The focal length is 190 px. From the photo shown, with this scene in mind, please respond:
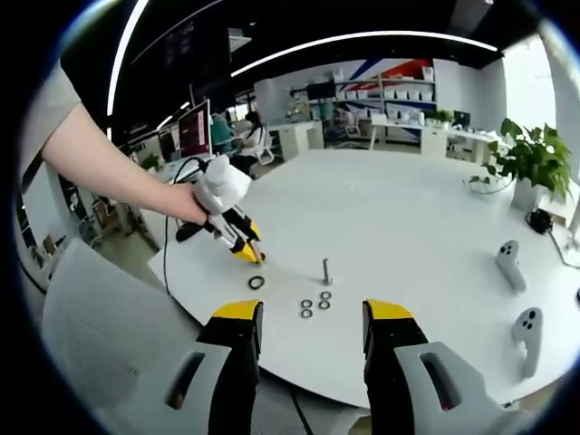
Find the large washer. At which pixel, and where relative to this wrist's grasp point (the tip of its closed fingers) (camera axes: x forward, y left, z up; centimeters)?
(257, 283), offset (22.3, 10.3, -7.3)

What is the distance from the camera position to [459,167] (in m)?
0.74

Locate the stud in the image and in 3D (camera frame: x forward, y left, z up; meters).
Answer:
[326,276], at (0.317, -0.037, -0.102)

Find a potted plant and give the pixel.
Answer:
[535, 159]

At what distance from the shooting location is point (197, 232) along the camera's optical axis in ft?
1.80

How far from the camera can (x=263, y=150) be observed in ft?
8.71

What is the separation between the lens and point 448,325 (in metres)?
0.20

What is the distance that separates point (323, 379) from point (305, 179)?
701mm

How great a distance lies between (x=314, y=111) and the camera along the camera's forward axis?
4.16 meters

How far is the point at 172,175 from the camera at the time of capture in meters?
0.64

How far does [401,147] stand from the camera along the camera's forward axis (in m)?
4.17

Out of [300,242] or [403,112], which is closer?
[300,242]

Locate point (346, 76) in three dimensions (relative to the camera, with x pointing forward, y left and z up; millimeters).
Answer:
(4370, -1196, 4076)

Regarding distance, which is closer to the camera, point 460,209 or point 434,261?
point 434,261

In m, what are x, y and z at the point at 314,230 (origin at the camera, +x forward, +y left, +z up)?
(0.472, -0.022, -0.032)

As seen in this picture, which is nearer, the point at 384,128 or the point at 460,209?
the point at 460,209

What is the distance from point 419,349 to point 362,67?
6107mm

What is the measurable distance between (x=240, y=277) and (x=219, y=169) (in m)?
0.23

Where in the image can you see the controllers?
(506, 256)

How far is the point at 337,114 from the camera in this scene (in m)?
4.19

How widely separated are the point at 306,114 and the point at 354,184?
4.53 meters
